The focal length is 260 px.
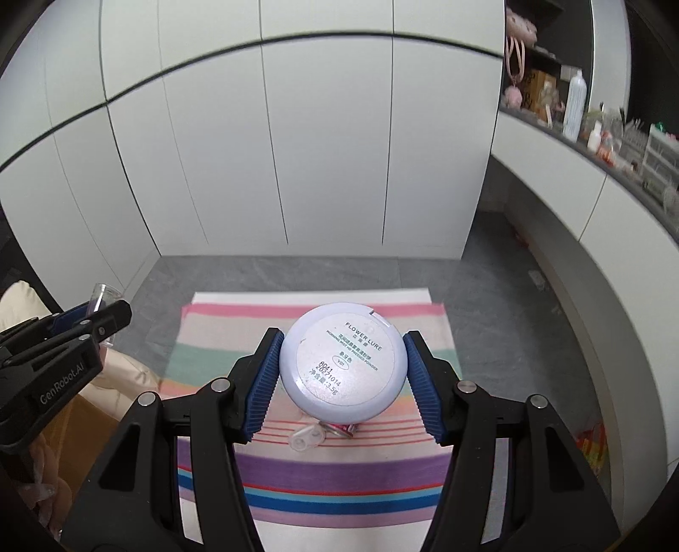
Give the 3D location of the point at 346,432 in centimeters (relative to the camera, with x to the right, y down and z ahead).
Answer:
(0.7, 24.6, 33.6)

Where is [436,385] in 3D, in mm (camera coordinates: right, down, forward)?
(31, 38, 75)

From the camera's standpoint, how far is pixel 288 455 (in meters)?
0.319

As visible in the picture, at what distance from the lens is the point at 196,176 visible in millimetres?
1043

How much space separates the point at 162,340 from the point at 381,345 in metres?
1.224

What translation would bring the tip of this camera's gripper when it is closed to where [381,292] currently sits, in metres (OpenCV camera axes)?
(0.086, 0.016, 0.430)

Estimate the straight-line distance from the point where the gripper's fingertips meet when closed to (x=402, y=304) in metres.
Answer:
0.426

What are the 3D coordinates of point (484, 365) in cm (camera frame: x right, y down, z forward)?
(56.1, 37.9, 86.1)

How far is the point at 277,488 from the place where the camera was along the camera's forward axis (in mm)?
276

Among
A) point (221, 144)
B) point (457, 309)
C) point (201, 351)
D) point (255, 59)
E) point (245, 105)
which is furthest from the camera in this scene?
point (457, 309)

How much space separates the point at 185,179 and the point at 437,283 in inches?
51.79

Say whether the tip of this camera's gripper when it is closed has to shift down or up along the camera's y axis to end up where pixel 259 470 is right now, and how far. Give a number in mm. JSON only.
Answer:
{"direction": "down", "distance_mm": 271}

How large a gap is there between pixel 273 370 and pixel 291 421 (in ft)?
1.095

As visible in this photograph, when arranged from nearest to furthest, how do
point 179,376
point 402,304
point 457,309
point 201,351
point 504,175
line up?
point 179,376 → point 201,351 → point 402,304 → point 457,309 → point 504,175

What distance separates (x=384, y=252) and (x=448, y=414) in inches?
49.81

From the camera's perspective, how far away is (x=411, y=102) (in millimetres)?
806

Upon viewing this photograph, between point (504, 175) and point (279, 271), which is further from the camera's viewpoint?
point (504, 175)

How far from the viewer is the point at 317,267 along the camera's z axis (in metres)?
1.286

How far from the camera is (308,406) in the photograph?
95mm

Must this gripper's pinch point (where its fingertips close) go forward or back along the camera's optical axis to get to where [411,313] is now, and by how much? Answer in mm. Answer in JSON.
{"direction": "forward", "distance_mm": 388}

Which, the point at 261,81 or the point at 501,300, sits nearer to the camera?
the point at 261,81

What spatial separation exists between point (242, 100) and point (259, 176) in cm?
34.9

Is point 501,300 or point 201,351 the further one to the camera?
point 501,300

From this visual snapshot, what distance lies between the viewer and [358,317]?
0.382 feet

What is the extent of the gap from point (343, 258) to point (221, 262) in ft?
2.188

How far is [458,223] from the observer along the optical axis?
1.161 meters

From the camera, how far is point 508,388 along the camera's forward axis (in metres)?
0.773
